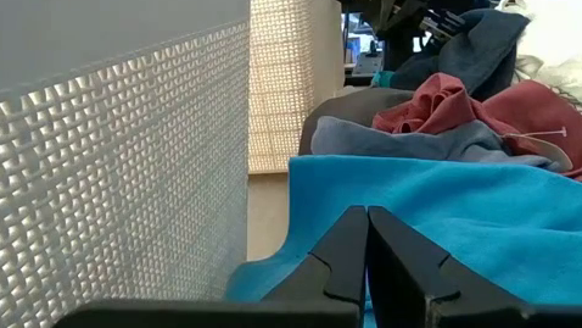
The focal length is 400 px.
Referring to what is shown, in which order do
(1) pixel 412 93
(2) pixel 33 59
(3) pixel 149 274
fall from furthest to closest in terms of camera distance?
(1) pixel 412 93 > (3) pixel 149 274 > (2) pixel 33 59

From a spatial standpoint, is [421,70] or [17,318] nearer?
[17,318]

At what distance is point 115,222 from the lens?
0.148m

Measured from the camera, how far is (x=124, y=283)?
0.159 metres

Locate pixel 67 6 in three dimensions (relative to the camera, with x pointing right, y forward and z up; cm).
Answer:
(-5.9, 10.7, 4.2)

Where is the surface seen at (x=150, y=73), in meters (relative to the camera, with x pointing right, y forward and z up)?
(-0.053, 0.152, 0.034)

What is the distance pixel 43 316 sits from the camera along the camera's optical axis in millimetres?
122

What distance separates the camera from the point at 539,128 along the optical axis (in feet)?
0.981

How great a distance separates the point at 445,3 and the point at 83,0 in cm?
95.6

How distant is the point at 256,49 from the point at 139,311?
353 millimetres

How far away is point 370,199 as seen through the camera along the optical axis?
0.857 feet

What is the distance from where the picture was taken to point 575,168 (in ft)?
0.881

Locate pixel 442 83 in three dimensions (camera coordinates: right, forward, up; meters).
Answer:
(0.120, 0.303, 0.064)

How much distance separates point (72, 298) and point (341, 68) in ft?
1.716

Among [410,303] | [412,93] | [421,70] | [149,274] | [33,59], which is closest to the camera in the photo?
[410,303]

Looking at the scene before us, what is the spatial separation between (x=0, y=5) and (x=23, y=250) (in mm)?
63

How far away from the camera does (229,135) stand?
244 mm

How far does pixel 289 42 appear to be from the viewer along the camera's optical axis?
0.359m

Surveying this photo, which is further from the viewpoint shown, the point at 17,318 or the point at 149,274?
the point at 149,274

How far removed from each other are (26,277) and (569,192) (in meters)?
0.264

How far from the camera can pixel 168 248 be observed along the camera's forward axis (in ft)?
0.628

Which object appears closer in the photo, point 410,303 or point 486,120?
point 410,303

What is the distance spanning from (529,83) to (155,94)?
303 millimetres
